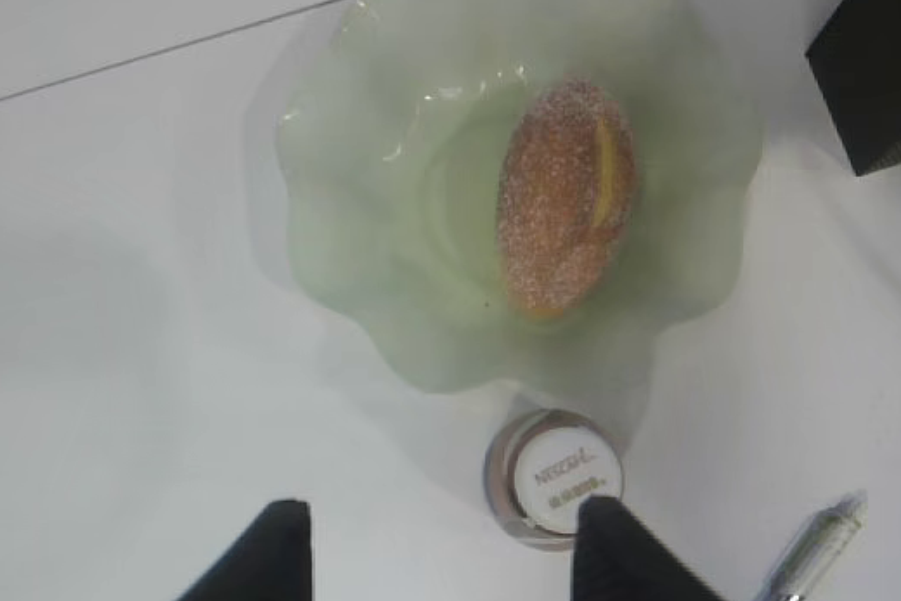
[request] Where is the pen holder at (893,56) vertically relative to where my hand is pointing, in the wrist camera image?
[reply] Up 5.2 cm
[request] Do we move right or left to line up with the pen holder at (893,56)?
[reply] Right
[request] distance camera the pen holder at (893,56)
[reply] 36.6 cm
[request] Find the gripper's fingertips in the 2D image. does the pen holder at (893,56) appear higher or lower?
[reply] Higher
